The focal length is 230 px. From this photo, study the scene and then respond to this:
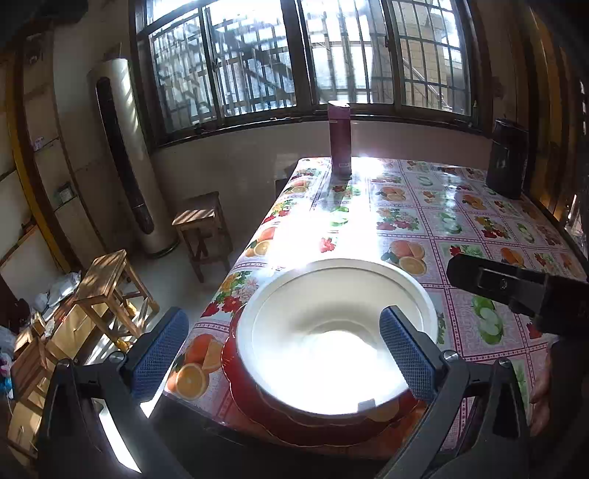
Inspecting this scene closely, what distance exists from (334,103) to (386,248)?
439 mm

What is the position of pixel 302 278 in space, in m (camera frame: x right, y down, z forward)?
(0.018, 0.034, 0.209)

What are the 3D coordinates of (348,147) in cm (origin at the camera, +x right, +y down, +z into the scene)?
(18.7, -26.9, 59.6)

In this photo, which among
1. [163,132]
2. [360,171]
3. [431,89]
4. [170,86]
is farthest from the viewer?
[163,132]

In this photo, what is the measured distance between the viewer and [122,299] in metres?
1.153

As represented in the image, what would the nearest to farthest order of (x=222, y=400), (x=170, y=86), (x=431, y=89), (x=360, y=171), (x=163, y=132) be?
(x=222, y=400) → (x=360, y=171) → (x=431, y=89) → (x=170, y=86) → (x=163, y=132)

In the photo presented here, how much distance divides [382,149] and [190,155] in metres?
1.381

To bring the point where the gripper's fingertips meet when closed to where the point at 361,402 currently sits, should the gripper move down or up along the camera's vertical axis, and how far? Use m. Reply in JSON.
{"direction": "down", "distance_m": 0.060}

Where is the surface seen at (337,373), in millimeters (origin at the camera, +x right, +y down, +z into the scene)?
(45, 109, 161)

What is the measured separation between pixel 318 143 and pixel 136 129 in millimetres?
1338

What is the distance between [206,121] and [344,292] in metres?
1.754

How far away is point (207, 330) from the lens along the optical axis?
0.852 feet

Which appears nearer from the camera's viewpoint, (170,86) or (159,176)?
(170,86)

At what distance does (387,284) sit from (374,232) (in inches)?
8.88

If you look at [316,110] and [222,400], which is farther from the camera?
[316,110]

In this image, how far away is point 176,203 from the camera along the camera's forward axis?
1855 mm

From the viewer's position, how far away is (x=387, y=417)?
0.127 m

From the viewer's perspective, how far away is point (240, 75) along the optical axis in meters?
1.270

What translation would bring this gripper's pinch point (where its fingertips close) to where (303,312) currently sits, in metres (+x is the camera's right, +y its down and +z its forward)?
(0.020, 0.032, 0.077)

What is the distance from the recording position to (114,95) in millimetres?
1006

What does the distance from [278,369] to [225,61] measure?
5.877ft

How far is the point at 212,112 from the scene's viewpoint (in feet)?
4.768

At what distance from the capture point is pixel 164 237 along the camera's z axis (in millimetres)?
1724

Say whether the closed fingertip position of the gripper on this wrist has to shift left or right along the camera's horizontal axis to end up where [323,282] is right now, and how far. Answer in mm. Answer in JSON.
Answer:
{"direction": "right", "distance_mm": 39}

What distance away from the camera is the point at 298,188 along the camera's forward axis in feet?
1.860

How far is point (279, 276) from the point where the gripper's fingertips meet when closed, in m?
0.073
